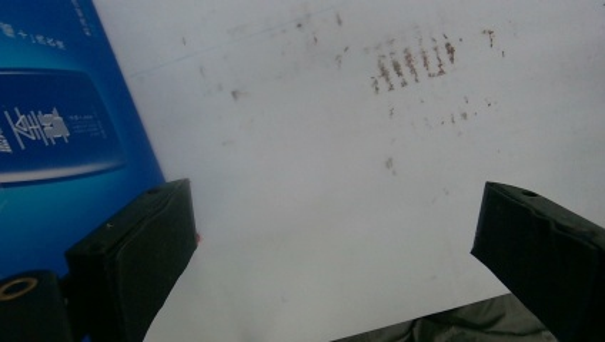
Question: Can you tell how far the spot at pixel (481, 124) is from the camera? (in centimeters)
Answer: 26.6 cm.

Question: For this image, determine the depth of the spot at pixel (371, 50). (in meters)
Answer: 0.252 m.

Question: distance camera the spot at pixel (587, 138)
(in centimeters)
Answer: 27.0 cm.

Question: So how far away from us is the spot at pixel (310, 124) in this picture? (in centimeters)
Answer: 26.5 cm.

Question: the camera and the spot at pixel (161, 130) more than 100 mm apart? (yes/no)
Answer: Yes.

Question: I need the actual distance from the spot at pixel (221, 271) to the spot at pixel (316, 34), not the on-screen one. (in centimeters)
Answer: 22.8 cm.

